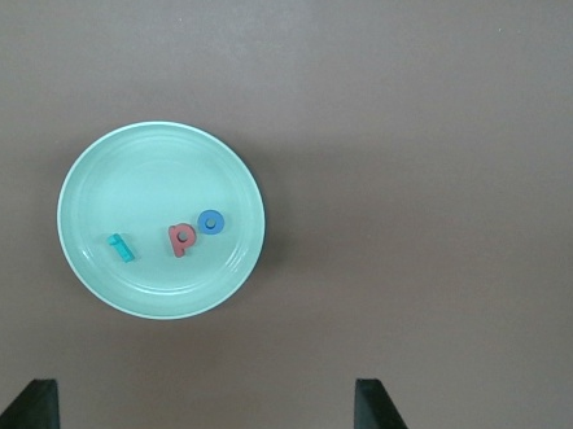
proximity winner the point at (x=357, y=345) vs the point at (x=178, y=81)	the point at (x=178, y=81)
farther from lens, the point at (x=61, y=358) or the point at (x=86, y=12)	the point at (x=61, y=358)
the point at (x=358, y=283) distance from viewpoint	21.3 in
3D dist the point at (x=153, y=184) to the point at (x=178, y=81)	4.1 in
distance between the point at (x=358, y=283) and the point at (x=304, y=88)	8.3 in
the point at (x=153, y=184) observed depth	19.1 in
the point at (x=304, y=88) camera range	19.0 in
